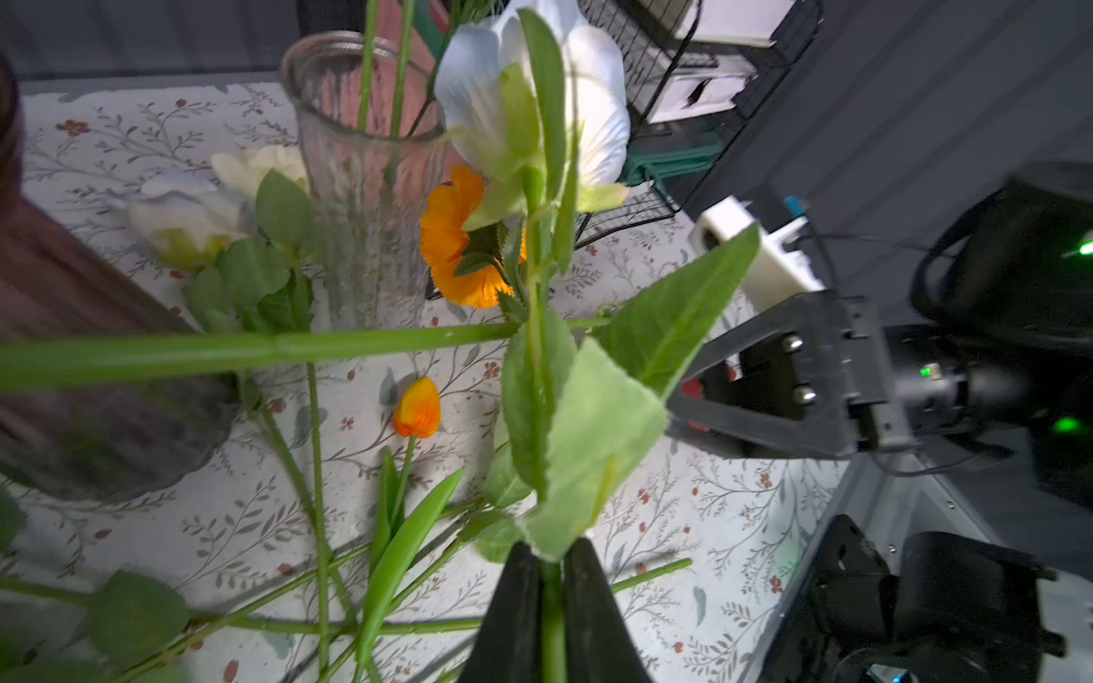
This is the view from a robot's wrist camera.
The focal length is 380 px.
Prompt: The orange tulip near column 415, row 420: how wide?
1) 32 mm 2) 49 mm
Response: 1) 32 mm

